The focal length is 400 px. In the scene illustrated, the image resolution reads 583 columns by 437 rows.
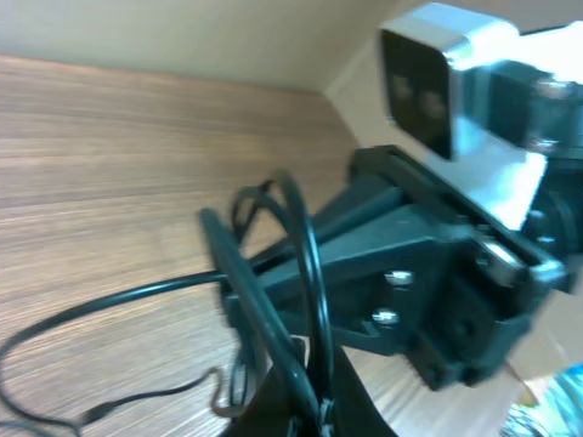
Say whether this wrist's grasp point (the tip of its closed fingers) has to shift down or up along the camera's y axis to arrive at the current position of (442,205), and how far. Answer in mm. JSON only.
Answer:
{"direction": "up", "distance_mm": 39}

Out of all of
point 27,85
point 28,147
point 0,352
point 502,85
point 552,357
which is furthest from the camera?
point 552,357

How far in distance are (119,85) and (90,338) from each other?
0.39m

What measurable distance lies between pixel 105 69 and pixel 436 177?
603 mm

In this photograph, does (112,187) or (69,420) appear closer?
(69,420)

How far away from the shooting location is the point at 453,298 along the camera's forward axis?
0.15 meters

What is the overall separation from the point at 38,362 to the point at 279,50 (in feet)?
2.17

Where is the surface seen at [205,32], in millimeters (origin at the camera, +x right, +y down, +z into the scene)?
(-142, -311, 664)

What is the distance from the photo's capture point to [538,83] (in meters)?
0.12

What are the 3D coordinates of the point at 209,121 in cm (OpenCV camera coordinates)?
(-13.8, -16.4, 68.0)

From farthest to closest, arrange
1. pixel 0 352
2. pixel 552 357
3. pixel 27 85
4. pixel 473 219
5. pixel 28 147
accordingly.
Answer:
pixel 552 357, pixel 27 85, pixel 28 147, pixel 0 352, pixel 473 219

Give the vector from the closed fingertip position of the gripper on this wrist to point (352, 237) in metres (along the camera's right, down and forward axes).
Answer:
(0.017, -0.027, 0.047)

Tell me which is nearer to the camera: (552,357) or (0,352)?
(0,352)

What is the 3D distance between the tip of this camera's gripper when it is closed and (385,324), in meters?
0.07

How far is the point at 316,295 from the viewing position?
89mm

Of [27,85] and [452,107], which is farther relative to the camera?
[27,85]

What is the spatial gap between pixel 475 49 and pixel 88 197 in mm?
468

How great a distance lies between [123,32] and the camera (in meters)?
0.59

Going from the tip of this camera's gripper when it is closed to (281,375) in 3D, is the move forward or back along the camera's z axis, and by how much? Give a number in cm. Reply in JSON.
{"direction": "back", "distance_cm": 2.3}

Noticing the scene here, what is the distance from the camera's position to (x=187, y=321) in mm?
457

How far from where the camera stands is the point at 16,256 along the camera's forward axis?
400 millimetres

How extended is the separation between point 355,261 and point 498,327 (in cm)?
5.8

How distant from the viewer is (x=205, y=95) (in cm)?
71.5

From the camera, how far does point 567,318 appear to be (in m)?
0.69

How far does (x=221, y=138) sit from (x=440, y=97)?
576 millimetres

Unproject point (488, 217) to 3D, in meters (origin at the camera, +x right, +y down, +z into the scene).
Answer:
(0.074, 0.000, 0.143)

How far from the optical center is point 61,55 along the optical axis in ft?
1.90
